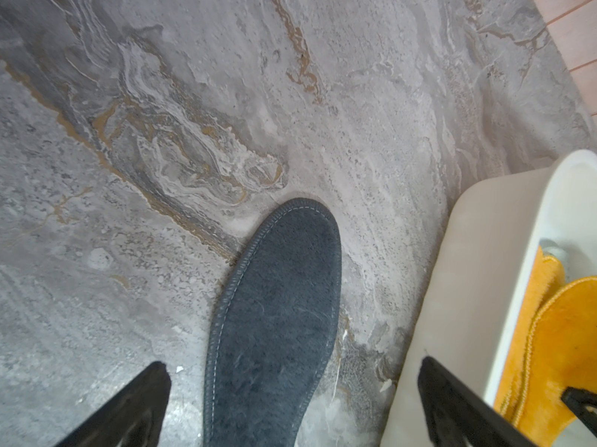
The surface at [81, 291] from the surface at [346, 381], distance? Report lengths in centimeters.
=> 17.6 centimeters
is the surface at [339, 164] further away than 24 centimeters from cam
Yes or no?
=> no
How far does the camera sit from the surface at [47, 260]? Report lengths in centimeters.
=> 11.5 centimeters
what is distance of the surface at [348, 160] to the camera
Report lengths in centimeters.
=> 17.8 centimeters
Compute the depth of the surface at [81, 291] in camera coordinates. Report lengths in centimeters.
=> 12.1 centimeters
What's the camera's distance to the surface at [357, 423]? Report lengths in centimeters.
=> 19.1 centimeters
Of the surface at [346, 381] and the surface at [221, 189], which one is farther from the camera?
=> the surface at [346, 381]
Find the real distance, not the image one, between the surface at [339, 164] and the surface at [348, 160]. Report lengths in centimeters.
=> 0.8 centimeters
